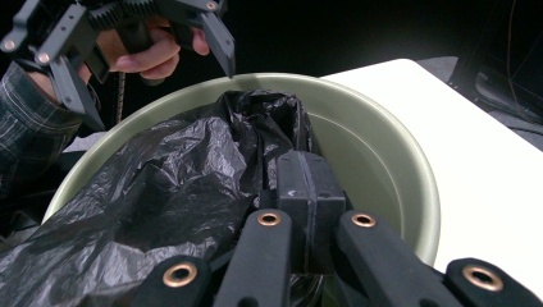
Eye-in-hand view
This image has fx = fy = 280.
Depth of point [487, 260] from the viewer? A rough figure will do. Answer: about 1 foot
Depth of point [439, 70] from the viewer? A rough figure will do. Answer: about 5 feet
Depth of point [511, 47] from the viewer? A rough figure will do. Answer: about 4 feet
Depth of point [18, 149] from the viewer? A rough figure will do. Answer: about 1 foot
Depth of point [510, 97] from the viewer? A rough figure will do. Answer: about 5 feet
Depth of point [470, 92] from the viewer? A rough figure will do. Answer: about 5 feet
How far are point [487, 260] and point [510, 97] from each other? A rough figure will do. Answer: about 5 feet
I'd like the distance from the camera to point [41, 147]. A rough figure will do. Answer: about 1 foot
